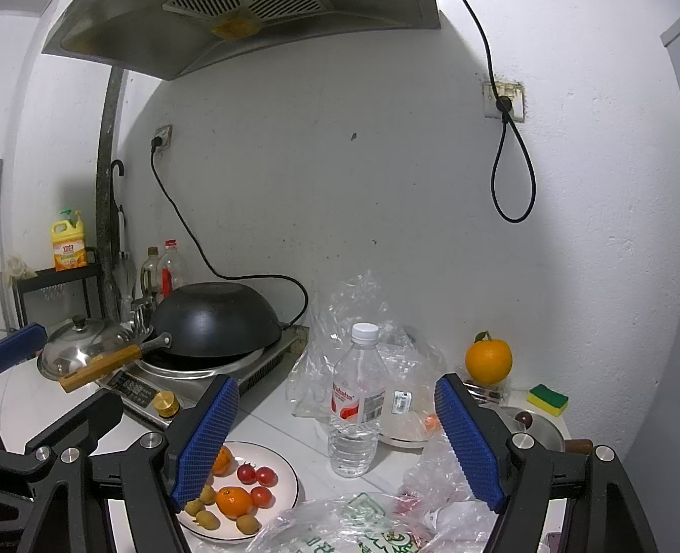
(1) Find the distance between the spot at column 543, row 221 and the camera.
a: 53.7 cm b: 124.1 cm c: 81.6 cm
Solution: a
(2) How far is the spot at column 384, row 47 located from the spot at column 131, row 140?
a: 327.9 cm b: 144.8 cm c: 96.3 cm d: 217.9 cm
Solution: c
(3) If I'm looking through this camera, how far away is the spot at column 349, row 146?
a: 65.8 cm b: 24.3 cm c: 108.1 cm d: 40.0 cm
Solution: a
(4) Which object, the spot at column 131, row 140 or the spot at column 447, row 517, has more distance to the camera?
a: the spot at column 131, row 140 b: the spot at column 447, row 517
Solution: a
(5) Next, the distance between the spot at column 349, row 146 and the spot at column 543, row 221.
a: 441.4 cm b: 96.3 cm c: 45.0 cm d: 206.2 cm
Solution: c
